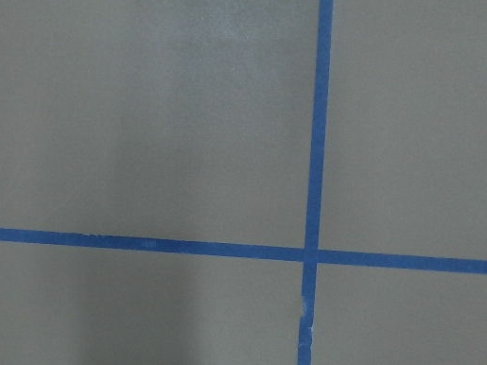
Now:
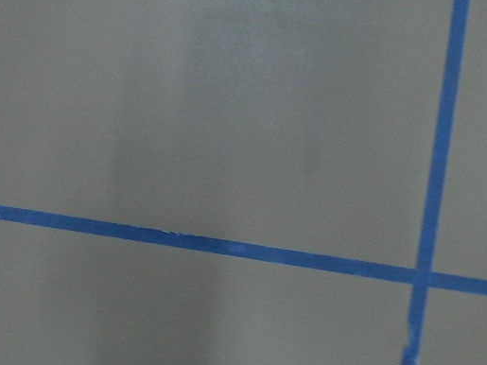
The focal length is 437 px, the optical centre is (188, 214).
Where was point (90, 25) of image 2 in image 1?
[7, 57]
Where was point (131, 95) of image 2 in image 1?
[48, 116]
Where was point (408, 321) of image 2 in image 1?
[303, 294]
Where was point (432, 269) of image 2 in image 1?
[318, 247]
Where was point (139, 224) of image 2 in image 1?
[63, 229]
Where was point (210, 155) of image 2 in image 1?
[120, 163]
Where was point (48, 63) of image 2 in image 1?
out of view
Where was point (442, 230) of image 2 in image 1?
[324, 213]
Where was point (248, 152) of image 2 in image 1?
[153, 158]
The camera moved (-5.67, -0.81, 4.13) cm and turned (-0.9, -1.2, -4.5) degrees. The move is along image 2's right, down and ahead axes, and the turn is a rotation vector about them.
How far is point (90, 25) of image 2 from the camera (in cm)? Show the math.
Same point in image 1: (7, 57)
Lens distortion: small
With the camera's turn undone = (7, 57) rotated by (0.9, 1.2, 4.5) degrees = (30, 37)
Disparity in x = 30 - 90 = -60 px
Pixels from centre = 30 - 188 = -158 px
Depth = (focal length * move right - pixels from centre * move ahead) / disparity = (437 * (-5.67) - (-158) * 4.13) / (-60) = (-2477.79 - (-652.54)) / (-60) = -1825.25 / (-60) = 30.4 cm
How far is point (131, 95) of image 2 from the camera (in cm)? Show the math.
Same point in image 1: (48, 116)
Lens distortion: small
With the camera's turn undone = (48, 116) rotated by (0.9, 1.2, 4.5) degrees = (66, 99)
Disparity in x = 66 - 131 = -65 px
Pixels from centre = 66 - 188 = -122 px
Depth = (focal length * move right - pixels from centre * move ahead) / disparity = (437 * (-5.67) - (-122) * 4.13) / (-65) = (-2477.79 - (-503.86)) / (-65) = -1973.93 / (-65) = 30.4 cm
